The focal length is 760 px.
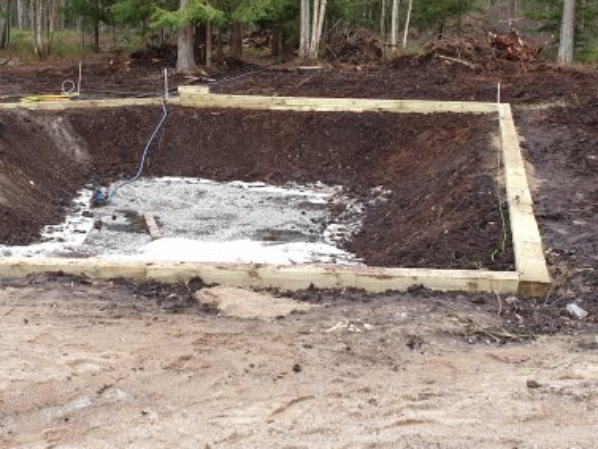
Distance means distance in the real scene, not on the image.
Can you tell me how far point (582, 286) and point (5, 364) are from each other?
13.0 ft

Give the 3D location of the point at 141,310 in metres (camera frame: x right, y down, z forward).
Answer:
(-1.03, 0.56, 4.89)

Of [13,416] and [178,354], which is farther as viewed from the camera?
[178,354]

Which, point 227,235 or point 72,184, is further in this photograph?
point 72,184

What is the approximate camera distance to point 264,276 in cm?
551

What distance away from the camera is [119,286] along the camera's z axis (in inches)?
211

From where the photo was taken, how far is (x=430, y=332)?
468cm

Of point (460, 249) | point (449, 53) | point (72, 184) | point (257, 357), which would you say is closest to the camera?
point (257, 357)

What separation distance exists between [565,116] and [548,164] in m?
3.00

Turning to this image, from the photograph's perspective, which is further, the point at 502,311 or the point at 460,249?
the point at 460,249

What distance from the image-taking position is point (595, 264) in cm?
600

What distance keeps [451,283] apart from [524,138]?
592 centimetres

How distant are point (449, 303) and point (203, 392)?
2.14 metres

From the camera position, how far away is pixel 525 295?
5479mm

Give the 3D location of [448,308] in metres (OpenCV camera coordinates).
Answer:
(0.97, 0.55, 5.11)

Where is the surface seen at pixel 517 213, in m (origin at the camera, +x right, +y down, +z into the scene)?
(1.93, -0.10, 6.99)

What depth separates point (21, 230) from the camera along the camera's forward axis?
27.9ft

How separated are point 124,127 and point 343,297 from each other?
29.3 ft

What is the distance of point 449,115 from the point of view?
12.7m

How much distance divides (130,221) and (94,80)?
823cm

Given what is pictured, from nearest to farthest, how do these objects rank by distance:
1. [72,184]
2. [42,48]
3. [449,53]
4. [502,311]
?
[502,311]
[72,184]
[449,53]
[42,48]

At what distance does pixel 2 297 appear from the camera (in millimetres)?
4920

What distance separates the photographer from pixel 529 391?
3801 millimetres
